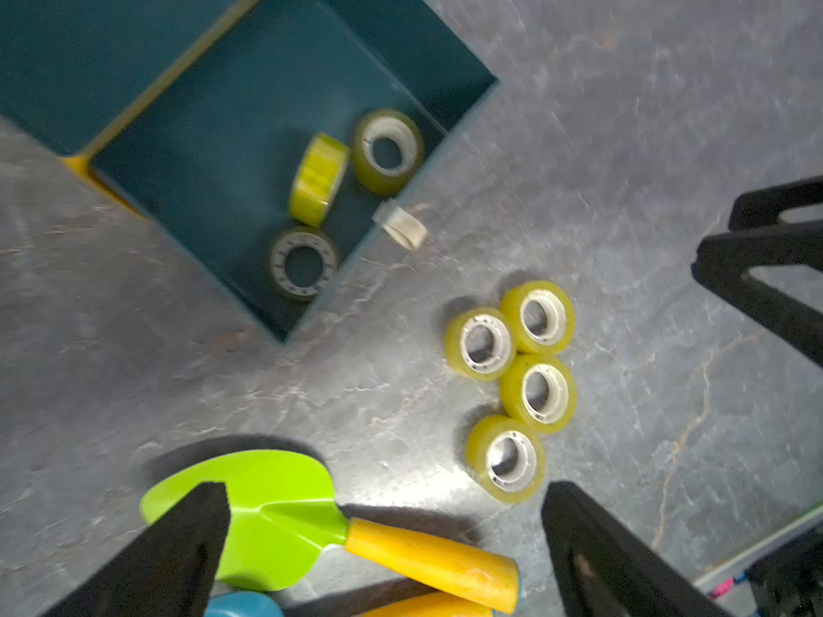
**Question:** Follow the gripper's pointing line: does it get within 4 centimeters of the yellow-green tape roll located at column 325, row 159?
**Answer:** No.

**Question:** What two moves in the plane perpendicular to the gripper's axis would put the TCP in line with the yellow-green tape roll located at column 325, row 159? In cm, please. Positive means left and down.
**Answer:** [+2.9, -6.9]

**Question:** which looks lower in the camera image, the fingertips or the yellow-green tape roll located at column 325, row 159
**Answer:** The fingertips.

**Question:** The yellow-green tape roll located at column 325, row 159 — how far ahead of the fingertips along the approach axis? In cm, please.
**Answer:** 13.6

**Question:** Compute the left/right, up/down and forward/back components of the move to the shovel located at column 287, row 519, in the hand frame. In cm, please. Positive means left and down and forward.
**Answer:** [+5.4, +11.1, +6.7]

